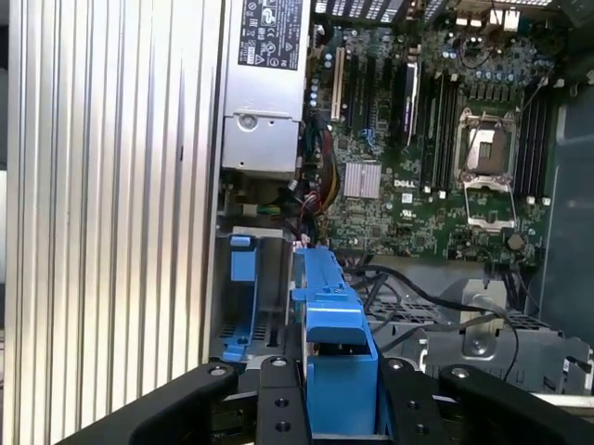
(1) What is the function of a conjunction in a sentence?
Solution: A conjunction joins words, phrases, or clauses together.
(2) Report the depth value at the surface at (463,273). Measure in mm. A rough figure will do. Reply in plain English.
Solution: It's roughly 497 mm from the lens.
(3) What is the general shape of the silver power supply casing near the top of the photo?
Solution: Rectangular and box-like
(4) Out of the surface at (161,193) and the surface at (385,342), which is closer in? Reply in plain English.
Solution: The surface at (385,342) is in front.
(5) From this vantage point, how far off is the blue bracket @ (329,325)? Measure in mm. A rough figure will do. Reply in plain English.
Solution: Around 116 mm.
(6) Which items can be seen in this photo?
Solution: The photo shows a ridged metal panel, a power supply, a green circuit board, blue plastic parts, cables, and black gripper fingers.
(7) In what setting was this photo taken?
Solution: Inside an open computer case
